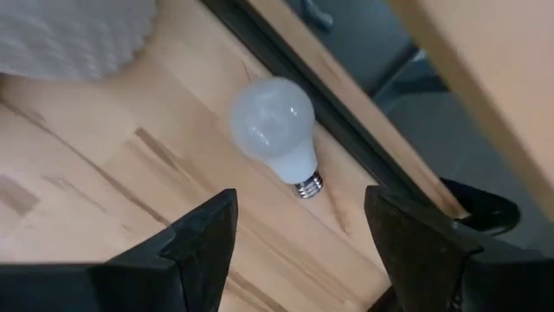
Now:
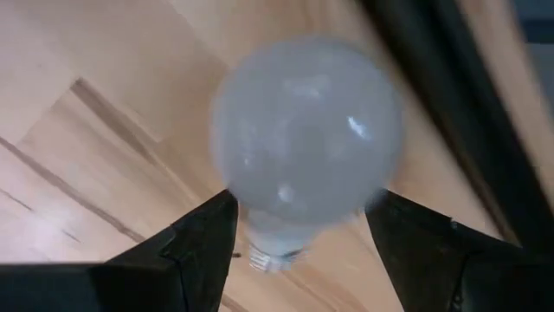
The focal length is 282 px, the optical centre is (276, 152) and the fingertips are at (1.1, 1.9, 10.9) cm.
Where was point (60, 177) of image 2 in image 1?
[122, 184]
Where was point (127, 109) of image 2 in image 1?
[164, 141]
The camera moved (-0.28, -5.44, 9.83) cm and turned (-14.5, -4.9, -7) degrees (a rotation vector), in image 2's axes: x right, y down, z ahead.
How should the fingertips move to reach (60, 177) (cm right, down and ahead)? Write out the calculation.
Same point in image 1: (122, 184)
Lens distortion: small
Corrected for the turn = (122, 184) rotated by (14.5, 4.9, 7) degrees = (152, 95)
Parallax in x = 152 - 60 = 92 px
Pixels from centre = 152 - 276 = -124 px
Depth = (focal length * move right - pixels from centre * move ahead) / parallax = (282 * (-0.28) - (-124) * 9.83) / 92 = (-78.96 - (-1218.92)) / 92 = 1139.96 / 92 = 12.4 cm
Right of the camera = (x - centre x) * depth / focal length = (60 - 276) * 12.4 / 282 = -9.5 cm
Down from the camera = (y - centre y) * depth / focal length = (177 - 152) * 12.4 / 282 = 1.1 cm
Offset = (right, down, depth) - fingertips = (-9.5, 1.1, 12.4) - (1.1, 1.9, 10.9) = (-10.6, -0.8, 1.5) cm
Between the fingers? no
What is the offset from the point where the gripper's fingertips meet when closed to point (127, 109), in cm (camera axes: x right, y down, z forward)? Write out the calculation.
Same point in image 1: (164, 141)
Lens distortion: small
Corrected for the turn = (164, 141) rotated by (14.5, 4.9, 7) degrees = (193, 56)
Parallax in x = 193 - 127 = 66 px
Pixels from centre = 193 - 276 = -83 px
Depth = (focal length * move right - pixels from centre * move ahead) / parallax = (282 * (-0.28) - (-83) * 9.83) / 66 = (-78.96 - (-815.89)) / 66 = 736.93 / 66 = 11.2 cm
Right of the camera = (x - centre x) * depth / focal length = (127 - 276) * 11.2 / 282 = -5.9 cm
Down from the camera = (y - centre y) * depth / focal length = (109 - 152) * 11.2 / 282 = -1.7 cm
Offset = (right, down, depth) - fingertips = (-5.9, -1.7, 11.2) - (1.1, 1.9, 10.9) = (-7.0, -3.6, 0.3) cm
Between the fingers? no
